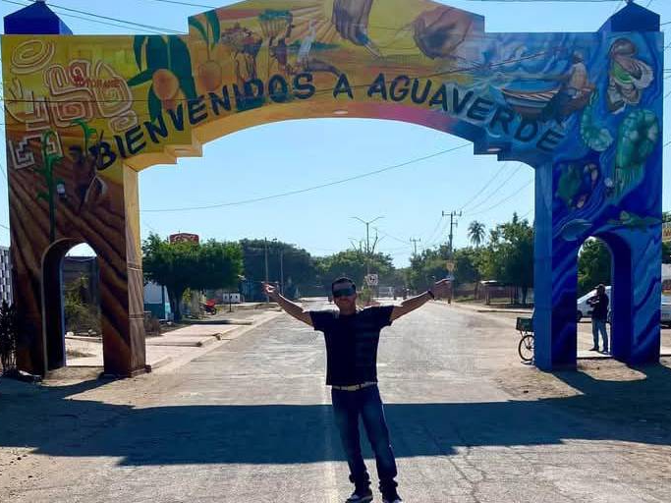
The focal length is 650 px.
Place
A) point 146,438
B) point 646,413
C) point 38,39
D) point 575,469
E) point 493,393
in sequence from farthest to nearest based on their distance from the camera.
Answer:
1. point 38,39
2. point 493,393
3. point 646,413
4. point 146,438
5. point 575,469

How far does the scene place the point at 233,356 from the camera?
1877 cm

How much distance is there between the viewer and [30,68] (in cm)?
1402

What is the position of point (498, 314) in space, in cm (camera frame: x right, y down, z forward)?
(1047, 407, 4187)

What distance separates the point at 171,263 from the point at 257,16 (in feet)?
75.7

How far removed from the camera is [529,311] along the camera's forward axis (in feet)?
144

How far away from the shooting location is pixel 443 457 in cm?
707

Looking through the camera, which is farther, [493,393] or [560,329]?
[560,329]

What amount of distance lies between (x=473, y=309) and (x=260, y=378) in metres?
38.0

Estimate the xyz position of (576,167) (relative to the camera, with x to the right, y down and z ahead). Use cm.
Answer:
(530, -185, 1434)

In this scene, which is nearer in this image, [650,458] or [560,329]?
[650,458]

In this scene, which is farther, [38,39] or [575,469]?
[38,39]

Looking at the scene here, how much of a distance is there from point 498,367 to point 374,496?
400 inches

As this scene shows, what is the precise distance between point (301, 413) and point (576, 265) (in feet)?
25.3

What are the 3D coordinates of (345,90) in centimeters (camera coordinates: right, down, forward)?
(22, -351, 1428)

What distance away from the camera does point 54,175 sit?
46.3 ft

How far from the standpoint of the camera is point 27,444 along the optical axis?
8.14m

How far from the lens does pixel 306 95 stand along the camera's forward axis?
14317 mm

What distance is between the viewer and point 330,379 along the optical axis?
16.8ft

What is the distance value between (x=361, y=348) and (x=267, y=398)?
21.7 ft

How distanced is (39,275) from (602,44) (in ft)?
43.4

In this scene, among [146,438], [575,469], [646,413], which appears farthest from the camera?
[646,413]

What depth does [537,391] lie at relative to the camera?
12.0 meters
